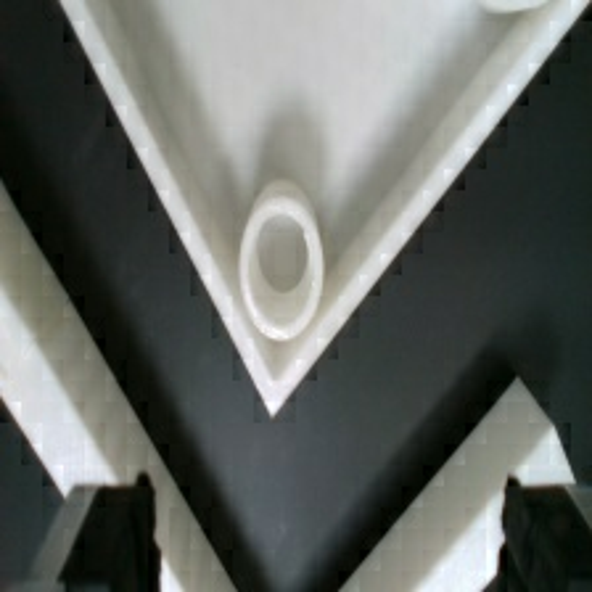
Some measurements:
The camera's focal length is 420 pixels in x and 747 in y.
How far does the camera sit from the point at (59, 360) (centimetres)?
17.1 cm

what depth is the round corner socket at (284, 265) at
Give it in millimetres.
187 mm

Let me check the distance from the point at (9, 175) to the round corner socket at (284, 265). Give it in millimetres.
119 mm

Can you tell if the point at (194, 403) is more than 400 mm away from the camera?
no

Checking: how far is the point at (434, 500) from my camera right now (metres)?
0.200 m

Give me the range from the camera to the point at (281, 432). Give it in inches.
8.0 in

